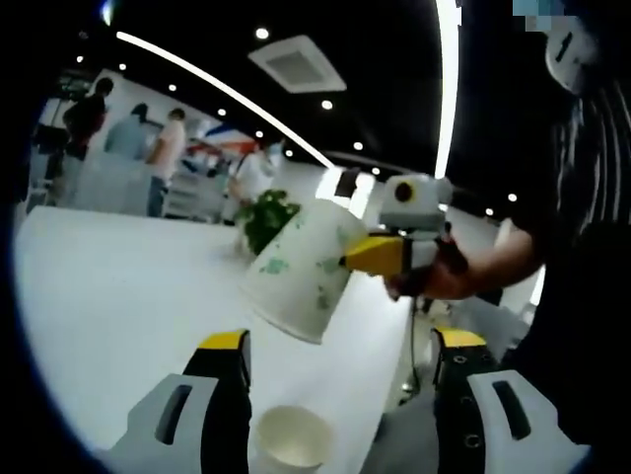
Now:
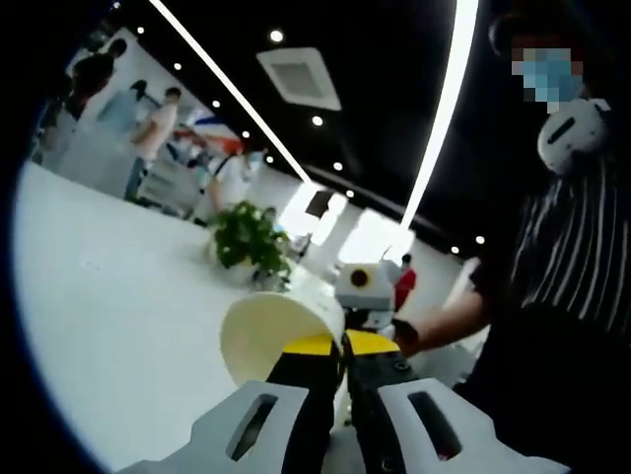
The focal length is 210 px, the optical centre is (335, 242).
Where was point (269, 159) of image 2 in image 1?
[288, 153]
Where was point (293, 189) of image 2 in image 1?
[318, 176]
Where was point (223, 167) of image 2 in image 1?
[241, 166]
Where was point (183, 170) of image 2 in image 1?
[204, 180]
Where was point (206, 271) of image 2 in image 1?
[240, 264]
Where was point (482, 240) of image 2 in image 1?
[514, 197]
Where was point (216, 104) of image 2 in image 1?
[222, 112]
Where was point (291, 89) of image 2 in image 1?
[292, 80]
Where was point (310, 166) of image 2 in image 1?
[330, 151]
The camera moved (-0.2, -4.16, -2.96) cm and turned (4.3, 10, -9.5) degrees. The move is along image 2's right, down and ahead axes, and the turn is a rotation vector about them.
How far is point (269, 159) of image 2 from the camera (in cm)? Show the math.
In image 1: (288, 153)
Lens distortion: too large to triangulate
Estimated depth: about 618.8 cm
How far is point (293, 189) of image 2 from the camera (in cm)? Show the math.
In image 1: (318, 176)
Lens distortion: small
Corrected for the turn = (318, 176) rotated by (-4.3, -10, 9.5) degrees = (291, 187)
Parallax in x = 291 - 293 = -2 px, too small to triangulate
Estimated depth: about 604.9 cm
